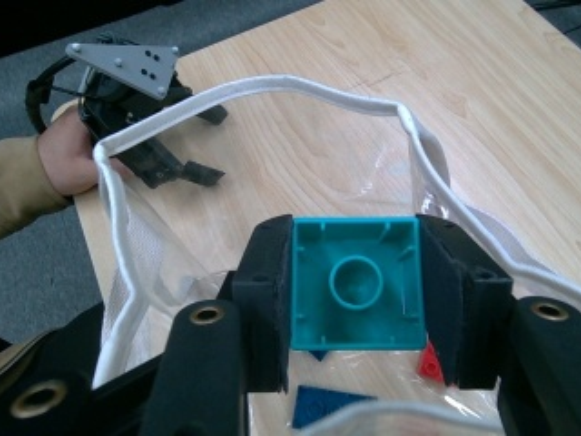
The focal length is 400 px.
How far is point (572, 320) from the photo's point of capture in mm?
61

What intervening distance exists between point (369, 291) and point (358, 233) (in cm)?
1.5

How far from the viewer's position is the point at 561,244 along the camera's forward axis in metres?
0.349

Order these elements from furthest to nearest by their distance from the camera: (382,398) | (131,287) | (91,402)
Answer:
(382,398) → (131,287) → (91,402)

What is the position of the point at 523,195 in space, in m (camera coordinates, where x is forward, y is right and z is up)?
(0.374, 0.232, 0.023)

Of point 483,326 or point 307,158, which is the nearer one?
point 483,326

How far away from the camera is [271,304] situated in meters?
0.072

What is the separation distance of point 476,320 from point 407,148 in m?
0.366

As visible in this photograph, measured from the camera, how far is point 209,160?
16.97 inches

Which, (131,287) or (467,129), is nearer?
(131,287)

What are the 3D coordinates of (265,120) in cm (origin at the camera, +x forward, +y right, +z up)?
(44.6, -2.6, 10.9)

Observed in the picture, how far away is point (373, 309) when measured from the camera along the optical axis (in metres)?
0.093

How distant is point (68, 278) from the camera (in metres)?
1.090

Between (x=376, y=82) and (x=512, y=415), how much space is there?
43.8 centimetres

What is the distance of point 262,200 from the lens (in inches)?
15.87

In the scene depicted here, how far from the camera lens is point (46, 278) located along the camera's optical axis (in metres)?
1.098

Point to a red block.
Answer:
(431, 364)

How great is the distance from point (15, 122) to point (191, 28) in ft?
2.141

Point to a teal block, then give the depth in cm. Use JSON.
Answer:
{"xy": [354, 284], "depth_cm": 9.5}
